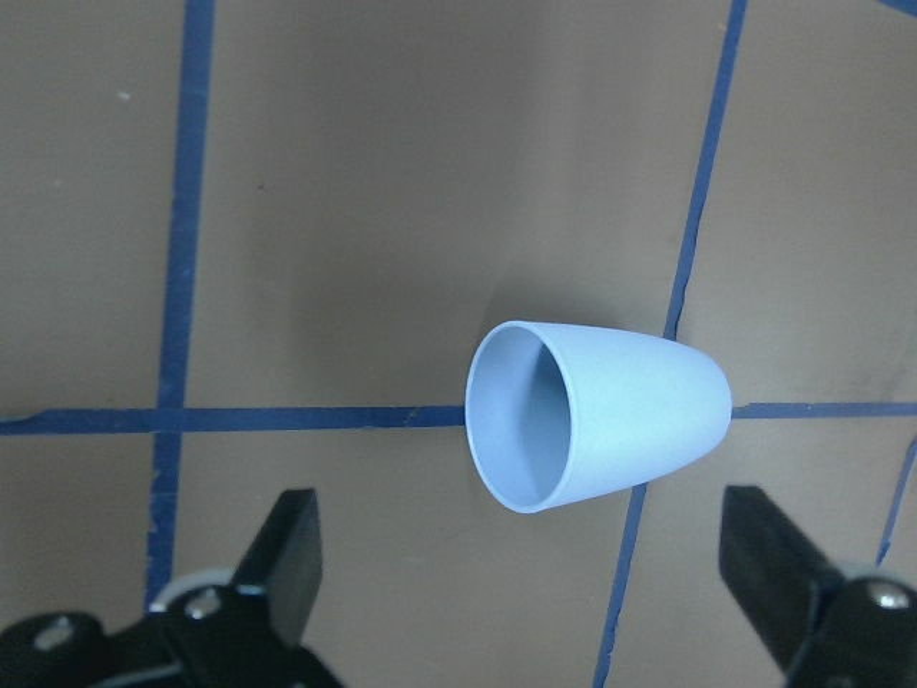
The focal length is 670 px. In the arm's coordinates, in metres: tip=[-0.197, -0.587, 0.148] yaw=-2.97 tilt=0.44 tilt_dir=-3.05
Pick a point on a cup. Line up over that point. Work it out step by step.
Cup: at (581, 412)
Spot straight below the gripper: (361, 360)
Error right in the picture ≈ 0.062 m
Error up in the picture ≈ -0.009 m
Picture right, in the arm's axes = (cos(yaw), sin(yaw)) = (cos(-2.97), sin(-2.97)) = (-0.985, -0.171)
Picture up, in the arm's axes = (-sin(yaw), cos(yaw)) = (0.171, -0.985)
Move = error right · picture right + error up · picture up = 0.062 · (-0.985, -0.171) + (-0.009) · (0.171, -0.985) = (-0.063, -0.002) m
New position = tip + move = (-0.197, -0.587) + (-0.063, -0.002) = (-0.260, -0.589) m
Length of the move = √((-0.063)² + (-0.002)²) = 0.063 m
Lined up to begin with (within 0.02 m)? 0.063 ≥ 0.02, so no
